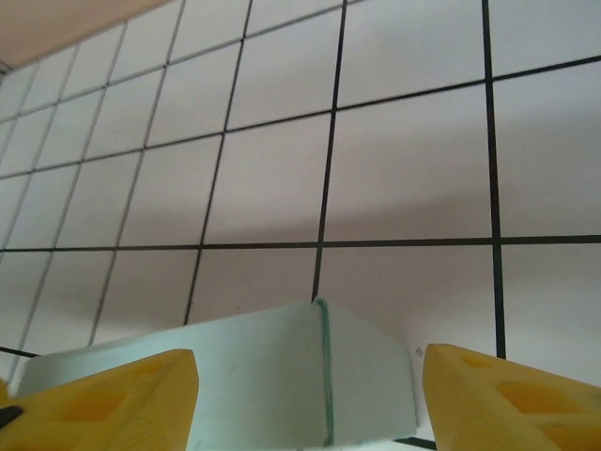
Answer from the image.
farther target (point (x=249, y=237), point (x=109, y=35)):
Point (x=109, y=35)
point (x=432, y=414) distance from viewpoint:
8.8 cm
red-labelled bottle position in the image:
Not in view
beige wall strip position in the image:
(x=56, y=23)
